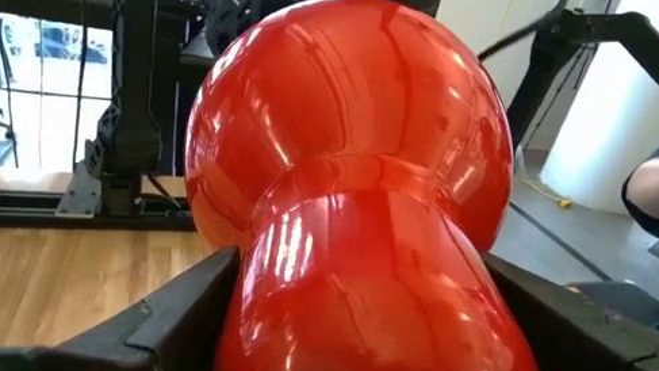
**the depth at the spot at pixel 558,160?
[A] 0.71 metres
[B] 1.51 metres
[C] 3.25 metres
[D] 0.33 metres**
[C]

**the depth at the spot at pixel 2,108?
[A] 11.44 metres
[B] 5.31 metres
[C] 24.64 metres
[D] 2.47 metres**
[D]

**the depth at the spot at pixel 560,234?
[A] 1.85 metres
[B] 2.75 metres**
[B]

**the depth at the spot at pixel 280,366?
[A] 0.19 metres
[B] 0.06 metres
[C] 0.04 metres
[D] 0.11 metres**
[B]

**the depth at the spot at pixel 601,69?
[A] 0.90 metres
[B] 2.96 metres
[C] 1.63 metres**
[B]

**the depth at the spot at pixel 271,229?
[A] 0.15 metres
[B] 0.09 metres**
[B]

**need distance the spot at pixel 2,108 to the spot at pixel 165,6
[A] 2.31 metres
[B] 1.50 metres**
[A]

